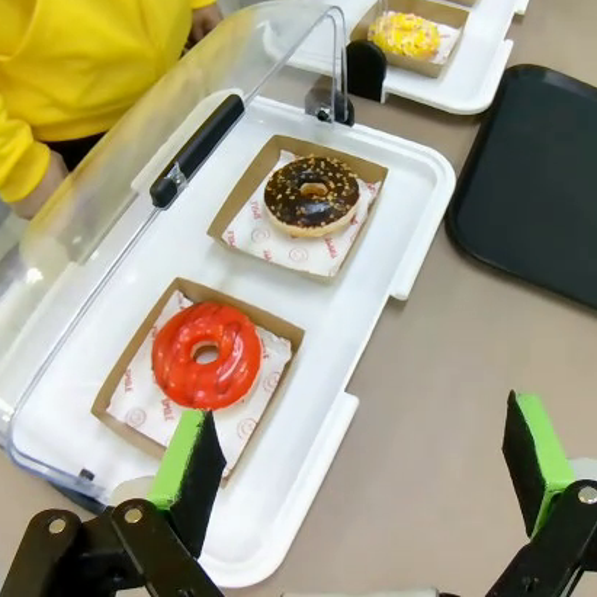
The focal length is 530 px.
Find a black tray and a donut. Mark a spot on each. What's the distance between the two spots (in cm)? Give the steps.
Black tray: pixel (564, 201), depth: about 53.7 cm
Donut: pixel (215, 385), depth: about 39.8 cm
Offset across the image: about 38.6 cm
Depth offset = 53.7 - 39.8 = 13.9 cm
Distance = sqrt(offset across the image^2 + depth offset^2) = sqrt(38.6^2 + 13.9^2) = 41.0 cm
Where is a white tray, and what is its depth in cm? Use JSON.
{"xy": [260, 506], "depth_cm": 37.6}
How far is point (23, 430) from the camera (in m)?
0.41
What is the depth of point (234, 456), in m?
0.40
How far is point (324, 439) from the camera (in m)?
0.38
